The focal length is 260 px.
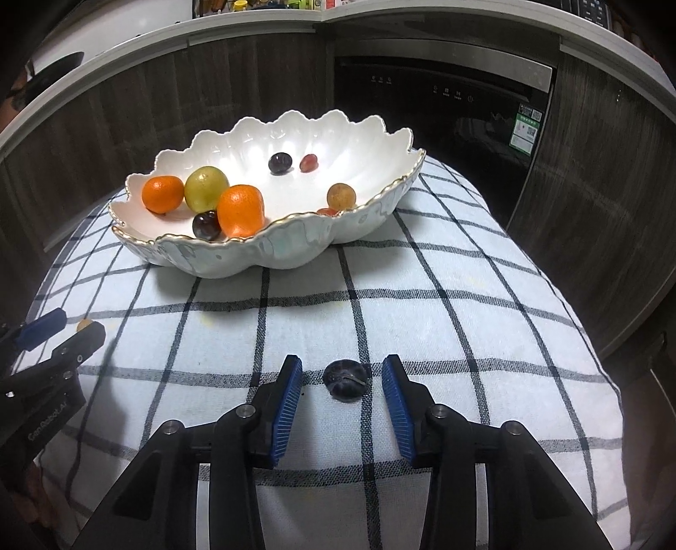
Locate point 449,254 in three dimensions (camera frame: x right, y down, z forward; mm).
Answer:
(86, -30, 195)

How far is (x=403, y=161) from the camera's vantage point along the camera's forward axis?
0.20m

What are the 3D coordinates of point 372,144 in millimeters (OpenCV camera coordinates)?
(33, -158, 249)

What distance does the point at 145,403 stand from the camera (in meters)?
0.11

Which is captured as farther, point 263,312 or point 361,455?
point 263,312

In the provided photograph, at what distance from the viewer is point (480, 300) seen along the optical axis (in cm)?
16.3

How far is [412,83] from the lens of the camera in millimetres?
416

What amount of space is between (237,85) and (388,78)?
39.0 cm

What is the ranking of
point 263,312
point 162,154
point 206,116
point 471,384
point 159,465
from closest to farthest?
1. point 159,465
2. point 471,384
3. point 263,312
4. point 162,154
5. point 206,116

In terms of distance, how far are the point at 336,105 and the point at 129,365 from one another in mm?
816

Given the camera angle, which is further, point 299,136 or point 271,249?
point 299,136

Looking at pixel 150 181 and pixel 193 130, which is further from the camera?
pixel 193 130

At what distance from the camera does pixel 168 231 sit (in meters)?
0.20

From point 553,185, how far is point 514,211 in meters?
0.10

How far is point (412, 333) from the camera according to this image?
15.0 centimetres

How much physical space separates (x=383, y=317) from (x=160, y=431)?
0.13 metres

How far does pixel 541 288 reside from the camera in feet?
0.55

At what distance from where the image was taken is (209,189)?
209mm

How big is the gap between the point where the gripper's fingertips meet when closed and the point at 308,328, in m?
0.04

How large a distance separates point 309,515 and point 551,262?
0.51m

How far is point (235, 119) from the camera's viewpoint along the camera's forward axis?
557 millimetres

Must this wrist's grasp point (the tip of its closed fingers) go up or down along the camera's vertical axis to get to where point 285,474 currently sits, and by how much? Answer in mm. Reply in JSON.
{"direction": "down", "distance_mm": 48}

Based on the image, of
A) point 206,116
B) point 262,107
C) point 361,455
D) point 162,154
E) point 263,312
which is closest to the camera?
point 361,455

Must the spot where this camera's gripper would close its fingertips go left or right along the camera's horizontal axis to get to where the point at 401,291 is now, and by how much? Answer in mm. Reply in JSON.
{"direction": "right", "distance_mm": 39}

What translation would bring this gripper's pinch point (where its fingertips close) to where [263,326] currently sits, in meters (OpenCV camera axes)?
(-0.050, -0.015, 0.026)

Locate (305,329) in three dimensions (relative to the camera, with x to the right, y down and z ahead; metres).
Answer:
(-0.022, 0.023, 0.154)

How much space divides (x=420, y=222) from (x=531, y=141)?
0.32m
